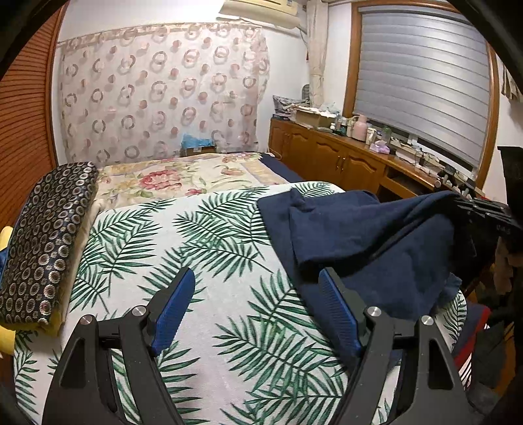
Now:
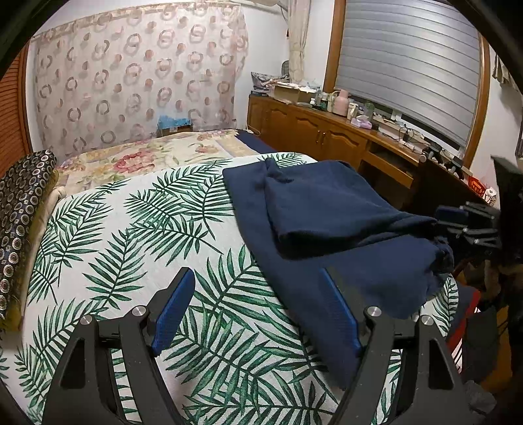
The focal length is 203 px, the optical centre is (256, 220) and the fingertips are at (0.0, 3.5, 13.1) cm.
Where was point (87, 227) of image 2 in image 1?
[137, 242]
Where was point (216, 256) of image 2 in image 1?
[268, 274]
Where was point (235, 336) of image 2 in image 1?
[288, 340]
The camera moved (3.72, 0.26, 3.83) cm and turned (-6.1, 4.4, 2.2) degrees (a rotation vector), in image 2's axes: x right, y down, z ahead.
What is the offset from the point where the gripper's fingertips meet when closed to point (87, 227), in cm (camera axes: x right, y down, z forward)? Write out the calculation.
Same point in image 1: (137, 242)
Lens distortion: too large to triangulate
Depth by eye ≈ 19.6 cm
Right of the camera ≈ -22.1 cm
Down from the camera ≈ 1.0 cm
Offset = (right, down, depth) − fingertips = (-22.1, 1.0, 19.6) − (0.0, 3.5, 13.1) = (-22.1, -2.5, 6.5) cm
Would the fingertips close on that exact spot? no
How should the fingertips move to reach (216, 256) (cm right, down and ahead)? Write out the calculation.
Same point in image 1: (268, 274)
Lens distortion: small
Without the rotation = (268, 274) rotated by (6.1, -4.4, -2.2) degrees = (254, 251)
Disparity in x = 254 − 216 = 38 px
Pixels from centre = 254 − 256 = -2 px
Depth = (focal length × move right − pixels from centre × move ahead) / disparity = (203 × 3.72 − (-2) × 3.83) / 38 = (755.16 − (-7.66)) / 38 = 762.82 / 38 = 20.1 cm
Right of the camera = (x − centre x) × depth / focal length = (216 − 256) × 20.1 / 203 = -4.0 cm
Down from the camera = (y − centre y) × depth / focal length = (256 − 220) × 20.1 / 203 = 3.6 cm
Offset = (right, down, depth) − fingertips = (-4.0, 3.6, 20.1) − (0.0, 3.5, 13.1) = (-4.0, 0.1, 7.0) cm
Would the fingertips close on that exact spot? no
